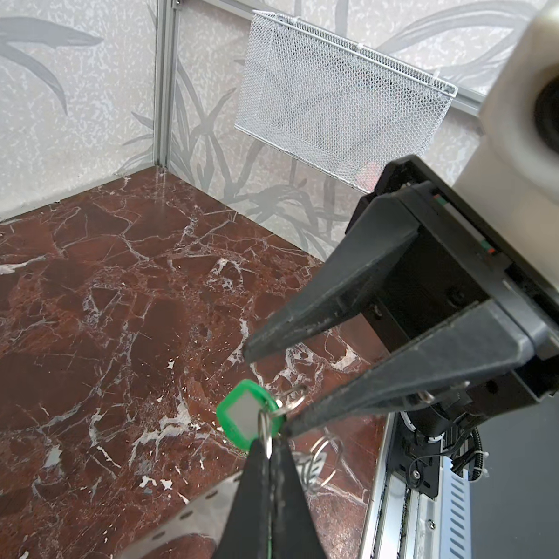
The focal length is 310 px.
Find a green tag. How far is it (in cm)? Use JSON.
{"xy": [239, 408], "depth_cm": 12.3}
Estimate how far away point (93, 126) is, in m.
0.666
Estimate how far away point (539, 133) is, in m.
0.077
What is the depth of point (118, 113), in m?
0.706
